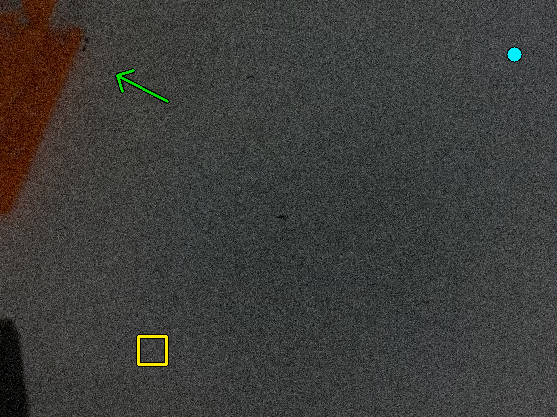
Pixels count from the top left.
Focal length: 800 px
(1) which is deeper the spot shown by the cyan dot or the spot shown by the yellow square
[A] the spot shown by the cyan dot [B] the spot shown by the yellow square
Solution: A
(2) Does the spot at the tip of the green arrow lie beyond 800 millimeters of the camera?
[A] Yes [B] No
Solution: B
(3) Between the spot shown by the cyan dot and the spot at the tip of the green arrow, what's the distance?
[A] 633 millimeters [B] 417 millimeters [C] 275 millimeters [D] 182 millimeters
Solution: C
